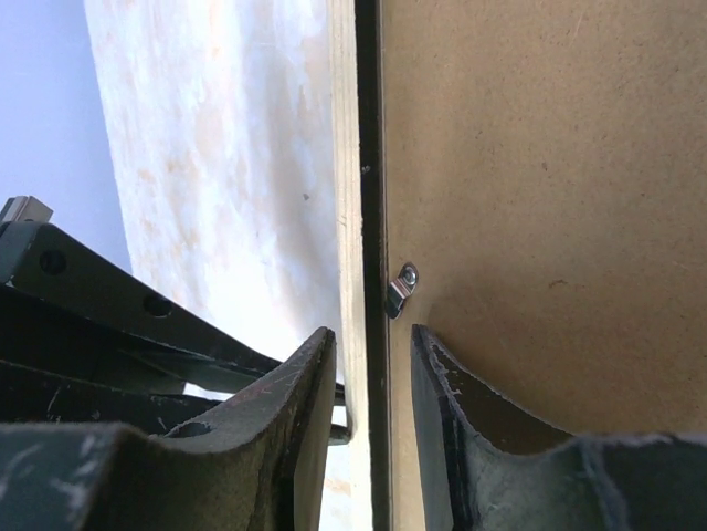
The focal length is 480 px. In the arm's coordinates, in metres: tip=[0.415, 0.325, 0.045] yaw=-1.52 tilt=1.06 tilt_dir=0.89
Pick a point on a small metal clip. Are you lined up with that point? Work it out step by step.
Small metal clip: pixel (403, 284)
Going straight down, the gripper lands at: (402, 326)
Offset right in the picture ≈ -0.001 m
Offset up in the picture ≈ 0.014 m
Picture right, in the arm's axes = (cos(yaw), sin(yaw)) = (cos(-1.52), sin(-1.52)) = (0.051, -0.999)
Picture up, in the arm's axes = (-sin(yaw), cos(yaw)) = (0.999, 0.051)
Move = offset right × picture right + offset up × picture up = -0.001 × (0.051, -0.999) + 0.014 × (0.999, 0.051) = (0.014, 0.002) m
Goal = tip + move = (0.415, 0.325) + (0.014, 0.002) = (0.429, 0.327) m
Distance to move = √(0.014² + 0.002²) = 0.014 m
Lined up (within 0.02 m)? 0.014 < 0.02, so yes
